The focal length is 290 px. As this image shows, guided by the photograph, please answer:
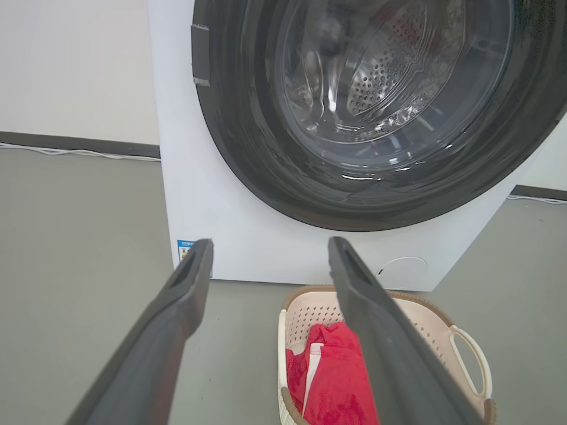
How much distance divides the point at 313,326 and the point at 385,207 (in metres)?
0.249

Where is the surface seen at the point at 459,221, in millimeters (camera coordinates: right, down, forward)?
(333, 17, 556)

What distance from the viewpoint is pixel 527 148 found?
0.414 m

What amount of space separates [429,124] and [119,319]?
0.651 m

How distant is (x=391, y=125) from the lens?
45.9 cm

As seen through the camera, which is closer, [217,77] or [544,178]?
[217,77]

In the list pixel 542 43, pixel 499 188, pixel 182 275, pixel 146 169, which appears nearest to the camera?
pixel 182 275

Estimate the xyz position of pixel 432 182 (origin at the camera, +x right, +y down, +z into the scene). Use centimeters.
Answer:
(23.1, -4.7, 45.7)

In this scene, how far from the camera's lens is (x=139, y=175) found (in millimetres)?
920

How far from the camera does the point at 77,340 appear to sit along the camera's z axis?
511mm

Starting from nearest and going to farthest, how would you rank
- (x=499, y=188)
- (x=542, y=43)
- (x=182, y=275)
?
1. (x=182, y=275)
2. (x=542, y=43)
3. (x=499, y=188)

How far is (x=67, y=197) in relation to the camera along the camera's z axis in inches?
31.24

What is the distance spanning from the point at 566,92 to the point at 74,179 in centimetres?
113.1

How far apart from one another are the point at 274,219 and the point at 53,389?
0.455 metres

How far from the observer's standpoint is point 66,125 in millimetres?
943

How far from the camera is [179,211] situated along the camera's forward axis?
503 millimetres

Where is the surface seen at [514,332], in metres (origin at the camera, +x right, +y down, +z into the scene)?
(0.509, 0.266, 0.646)

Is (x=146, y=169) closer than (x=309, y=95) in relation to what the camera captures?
No

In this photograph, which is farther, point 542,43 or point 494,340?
point 494,340

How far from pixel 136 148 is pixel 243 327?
0.760m

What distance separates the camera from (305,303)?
51.0 centimetres

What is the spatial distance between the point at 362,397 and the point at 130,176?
86.5cm

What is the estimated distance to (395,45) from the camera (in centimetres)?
39.1
